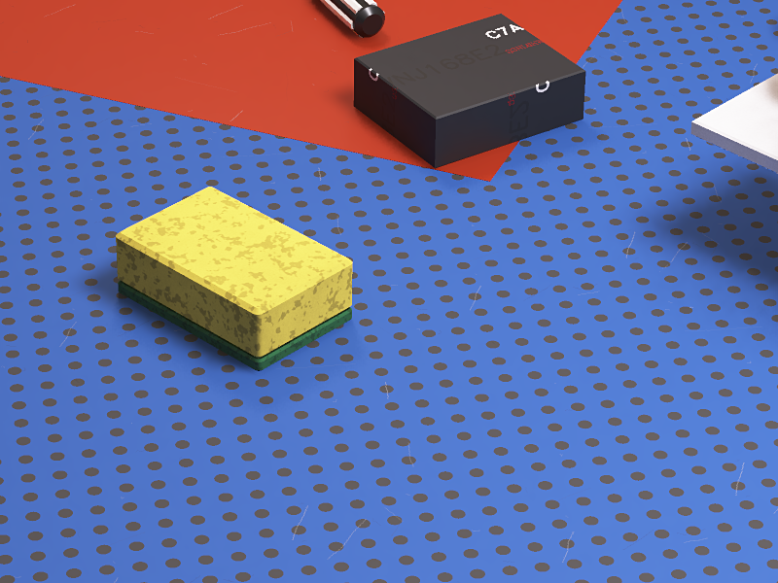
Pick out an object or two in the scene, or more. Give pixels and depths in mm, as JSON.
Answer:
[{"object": "box", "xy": [469, 89], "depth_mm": 1369}]

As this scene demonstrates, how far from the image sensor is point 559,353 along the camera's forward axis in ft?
4.053

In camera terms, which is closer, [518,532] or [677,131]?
[518,532]

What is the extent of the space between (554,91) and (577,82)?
1.3 centimetres

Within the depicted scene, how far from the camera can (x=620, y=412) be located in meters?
1.200

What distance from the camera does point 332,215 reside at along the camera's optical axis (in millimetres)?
1327

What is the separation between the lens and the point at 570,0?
4.947 feet

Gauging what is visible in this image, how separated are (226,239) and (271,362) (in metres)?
0.062

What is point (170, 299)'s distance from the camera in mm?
1243

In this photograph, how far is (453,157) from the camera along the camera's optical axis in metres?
1.365

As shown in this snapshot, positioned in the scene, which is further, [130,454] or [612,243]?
[612,243]

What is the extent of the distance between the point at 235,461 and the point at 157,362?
78mm

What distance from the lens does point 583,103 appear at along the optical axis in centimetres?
139.7

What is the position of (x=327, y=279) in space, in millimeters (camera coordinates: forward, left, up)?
(1229, 26, 5)

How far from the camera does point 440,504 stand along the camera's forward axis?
3.758ft

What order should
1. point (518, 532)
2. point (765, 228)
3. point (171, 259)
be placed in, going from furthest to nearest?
point (765, 228) > point (171, 259) > point (518, 532)

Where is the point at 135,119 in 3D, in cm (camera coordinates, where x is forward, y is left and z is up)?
(139.9, 12.2, 8.3)

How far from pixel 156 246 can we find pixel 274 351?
72 millimetres
